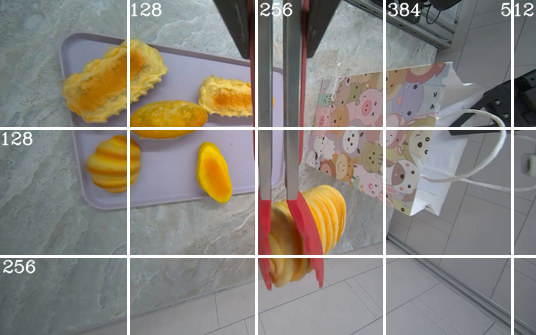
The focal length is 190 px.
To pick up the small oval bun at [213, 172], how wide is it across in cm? 6.0 centimetres
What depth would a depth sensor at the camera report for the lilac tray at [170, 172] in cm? 37.5 centimetres
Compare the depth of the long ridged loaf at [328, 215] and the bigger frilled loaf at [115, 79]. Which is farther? the bigger frilled loaf
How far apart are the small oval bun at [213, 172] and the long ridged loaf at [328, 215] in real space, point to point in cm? 27.9 centimetres
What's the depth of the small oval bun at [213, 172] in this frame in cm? 37.2 centimetres
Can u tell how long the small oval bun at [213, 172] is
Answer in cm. 12.0 centimetres
